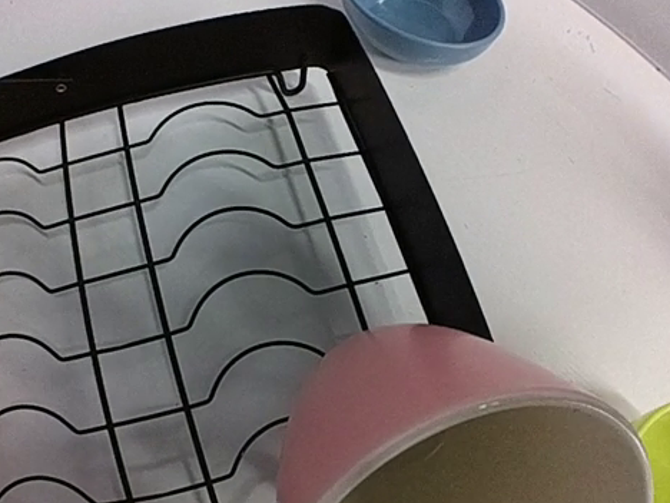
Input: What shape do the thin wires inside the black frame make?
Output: They form a grid, with the crosswise wires rising into rounded arches.
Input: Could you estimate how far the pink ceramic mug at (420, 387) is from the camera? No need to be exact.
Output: 88 millimetres.
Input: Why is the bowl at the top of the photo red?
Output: It isn't red; it's blue.
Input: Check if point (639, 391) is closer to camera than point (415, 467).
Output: No.
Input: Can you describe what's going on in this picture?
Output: A black wire rack with a wide frame sits on a white surface. A pink cup or bowl lies tipped over its near corner, with its opening facing the camera. A blue bowl is at the top edge, and part of a yellow-green object shows at the right.
